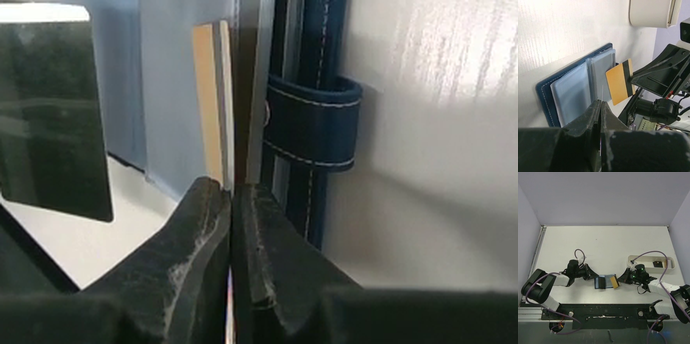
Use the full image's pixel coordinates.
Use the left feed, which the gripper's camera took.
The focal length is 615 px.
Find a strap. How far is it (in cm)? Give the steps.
Pixel: (312, 127)
Endpoints: (268, 120), (357, 125)
Span in the image = sqrt((357 - 268)**2 + (125 - 120)**2) = 89 px
Actual span ~ 2.5 cm
Distance from the camera = focal length * actual span / span in the image = 615 * 2.5 / 89 = 17.3 cm
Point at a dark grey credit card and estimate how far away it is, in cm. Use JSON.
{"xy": [44, 109], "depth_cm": 23.1}
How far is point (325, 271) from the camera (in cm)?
8.7
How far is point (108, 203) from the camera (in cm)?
23.8
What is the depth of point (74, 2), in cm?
25.9
